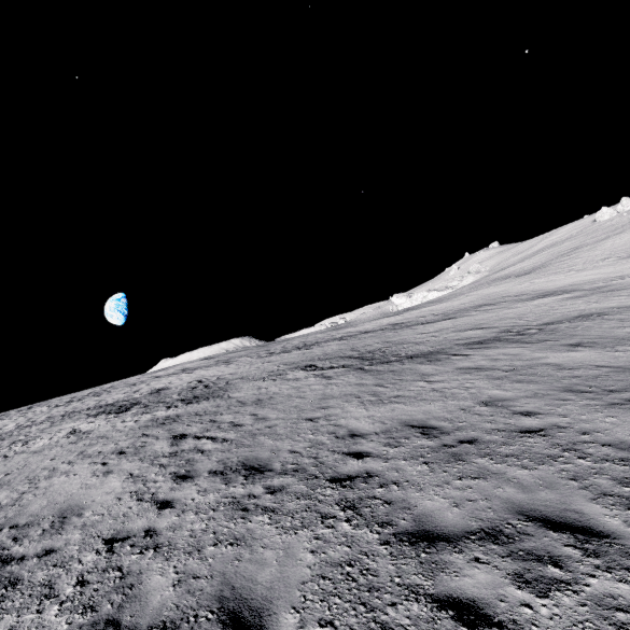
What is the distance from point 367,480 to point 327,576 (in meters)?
2.28

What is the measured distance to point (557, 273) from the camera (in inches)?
1608

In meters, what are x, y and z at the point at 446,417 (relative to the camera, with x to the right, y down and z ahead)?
(3.36, 2.63, 8.83)

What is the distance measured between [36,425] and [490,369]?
3156 cm

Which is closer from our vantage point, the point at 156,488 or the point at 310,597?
the point at 310,597

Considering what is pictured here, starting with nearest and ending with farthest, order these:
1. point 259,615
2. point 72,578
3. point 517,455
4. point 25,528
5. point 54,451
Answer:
point 259,615
point 72,578
point 517,455
point 25,528
point 54,451

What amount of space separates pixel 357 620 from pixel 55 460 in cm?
1345

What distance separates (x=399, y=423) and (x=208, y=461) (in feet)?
16.5

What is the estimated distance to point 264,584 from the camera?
4409mm

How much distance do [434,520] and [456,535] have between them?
0.41 m

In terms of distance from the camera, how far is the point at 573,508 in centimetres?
473

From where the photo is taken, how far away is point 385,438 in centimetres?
823

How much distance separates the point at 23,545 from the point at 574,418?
37.6 feet

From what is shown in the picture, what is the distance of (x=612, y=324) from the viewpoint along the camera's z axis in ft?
52.7

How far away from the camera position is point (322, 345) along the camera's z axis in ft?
107

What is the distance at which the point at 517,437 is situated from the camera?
278 inches

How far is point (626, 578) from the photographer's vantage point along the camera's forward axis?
11.7 feet

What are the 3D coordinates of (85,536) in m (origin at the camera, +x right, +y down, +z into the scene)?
(-4.29, 4.16, 6.46)

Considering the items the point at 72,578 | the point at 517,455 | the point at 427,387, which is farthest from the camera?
the point at 427,387

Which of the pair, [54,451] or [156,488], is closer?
[156,488]

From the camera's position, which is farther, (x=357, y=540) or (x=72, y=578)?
(x=72, y=578)

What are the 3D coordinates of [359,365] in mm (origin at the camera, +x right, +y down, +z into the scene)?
(2329, 2712, 18223)

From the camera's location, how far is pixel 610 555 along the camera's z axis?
389 centimetres
